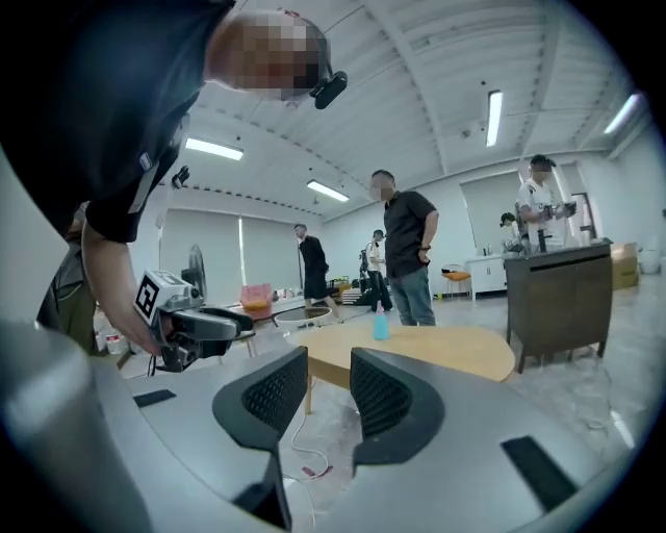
pixel (x=366, y=234) depth (from camera): 14 feet
farther from camera (the table at pixel (x=437, y=354) vs pixel (x=380, y=167)): Pixel (x=380, y=167)
pixel (x=469, y=258) depth value: 8 feet
less depth (pixel (x=284, y=217) vs pixel (x=416, y=170)): Pixel (x=416, y=170)
estimated depth of pixel (x=253, y=277): 11 feet
lens-to-pixel (x=342, y=184) distance: 11 feet
